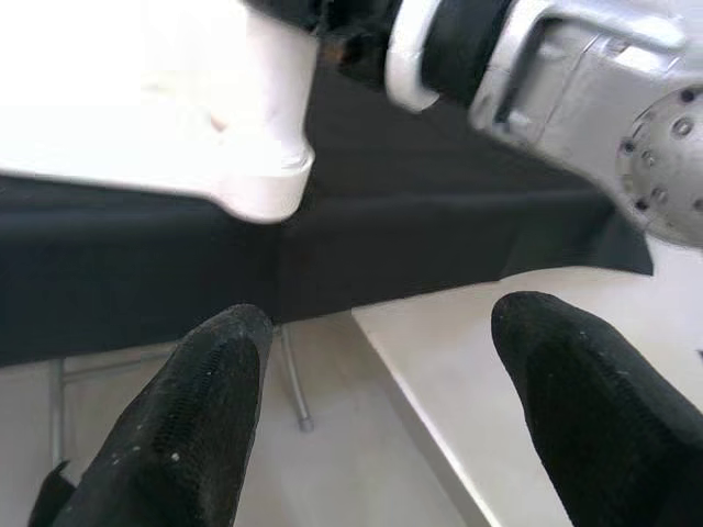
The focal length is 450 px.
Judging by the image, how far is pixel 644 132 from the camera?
14.3 cm

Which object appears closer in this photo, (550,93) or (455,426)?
(550,93)

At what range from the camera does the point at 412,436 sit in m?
0.94

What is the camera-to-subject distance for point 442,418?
0.90m

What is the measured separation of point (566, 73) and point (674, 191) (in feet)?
0.17

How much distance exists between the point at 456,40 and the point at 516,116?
35mm

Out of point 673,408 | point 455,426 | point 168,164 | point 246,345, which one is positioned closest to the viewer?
point 673,408

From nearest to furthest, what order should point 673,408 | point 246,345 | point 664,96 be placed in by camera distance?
point 673,408, point 246,345, point 664,96

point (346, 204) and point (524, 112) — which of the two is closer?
point (524, 112)

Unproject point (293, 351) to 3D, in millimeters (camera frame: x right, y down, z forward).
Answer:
(-137, 197, 989)

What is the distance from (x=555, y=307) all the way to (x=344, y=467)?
0.87 m

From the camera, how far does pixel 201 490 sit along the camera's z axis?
0.203 feet

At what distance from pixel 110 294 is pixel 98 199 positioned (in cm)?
5.1

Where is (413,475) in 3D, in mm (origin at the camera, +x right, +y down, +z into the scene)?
(113, 425, 892)

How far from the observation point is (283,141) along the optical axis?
262mm

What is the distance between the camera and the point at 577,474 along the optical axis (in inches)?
2.80

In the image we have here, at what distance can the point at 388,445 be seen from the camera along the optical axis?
0.92m

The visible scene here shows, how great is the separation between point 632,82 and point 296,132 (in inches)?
6.98

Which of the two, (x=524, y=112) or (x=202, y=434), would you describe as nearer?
(x=202, y=434)

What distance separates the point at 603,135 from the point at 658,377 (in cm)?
11.2

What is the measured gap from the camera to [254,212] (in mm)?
267

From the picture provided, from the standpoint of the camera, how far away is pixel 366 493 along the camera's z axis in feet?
2.77

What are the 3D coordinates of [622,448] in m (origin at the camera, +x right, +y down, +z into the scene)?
(0.037, 0.026, 0.063)
